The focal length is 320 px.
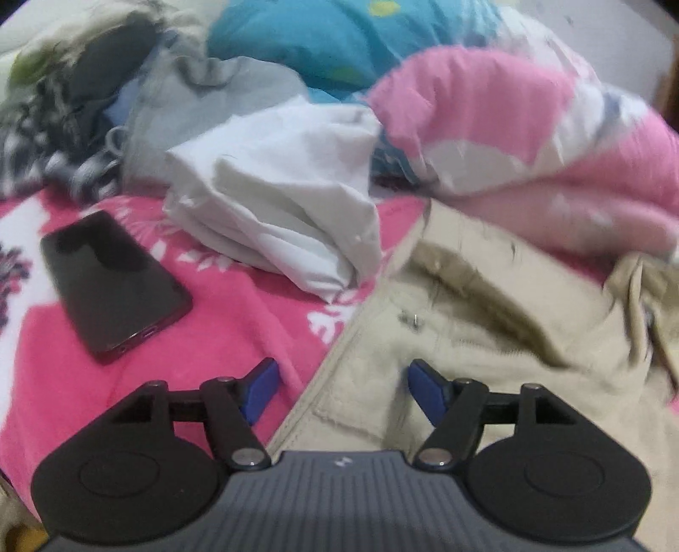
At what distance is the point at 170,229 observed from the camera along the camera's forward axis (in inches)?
8.87

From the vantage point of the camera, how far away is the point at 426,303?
8.08 inches

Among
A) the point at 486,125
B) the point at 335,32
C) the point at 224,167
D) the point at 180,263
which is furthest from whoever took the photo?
the point at 335,32

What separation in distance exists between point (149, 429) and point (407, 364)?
0.13 m

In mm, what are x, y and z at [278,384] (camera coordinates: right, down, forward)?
(-30, 45, 143)

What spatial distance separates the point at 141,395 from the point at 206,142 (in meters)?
0.18

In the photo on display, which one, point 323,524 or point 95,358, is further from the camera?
point 95,358

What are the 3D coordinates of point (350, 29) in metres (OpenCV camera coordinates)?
(0.012, -0.378, 0.343)

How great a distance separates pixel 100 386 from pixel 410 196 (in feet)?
1.16

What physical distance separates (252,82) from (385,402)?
42.4cm

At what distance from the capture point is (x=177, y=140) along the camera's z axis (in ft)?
0.88

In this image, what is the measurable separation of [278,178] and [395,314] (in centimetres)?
10.8

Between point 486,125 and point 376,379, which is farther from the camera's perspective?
point 486,125

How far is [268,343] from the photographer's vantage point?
163mm

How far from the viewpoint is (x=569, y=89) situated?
0.25 m

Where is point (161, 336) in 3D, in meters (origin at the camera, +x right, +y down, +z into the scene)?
(-0.102, 0.026, 0.156)

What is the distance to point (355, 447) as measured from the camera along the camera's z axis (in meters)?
0.12

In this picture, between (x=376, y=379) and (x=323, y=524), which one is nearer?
(x=323, y=524)

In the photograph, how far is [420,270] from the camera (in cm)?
23.1

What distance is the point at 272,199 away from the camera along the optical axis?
0.18 metres

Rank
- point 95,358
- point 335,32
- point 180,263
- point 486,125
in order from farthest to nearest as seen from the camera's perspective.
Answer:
point 335,32, point 486,125, point 180,263, point 95,358

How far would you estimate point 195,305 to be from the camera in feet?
0.59

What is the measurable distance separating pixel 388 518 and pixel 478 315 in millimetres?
181
